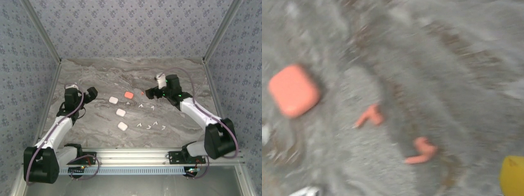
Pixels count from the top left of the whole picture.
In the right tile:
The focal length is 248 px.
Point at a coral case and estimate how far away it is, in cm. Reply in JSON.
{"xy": [294, 90], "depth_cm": 26.7}
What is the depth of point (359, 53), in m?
0.30
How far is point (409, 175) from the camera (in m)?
0.23
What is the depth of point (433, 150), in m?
0.24
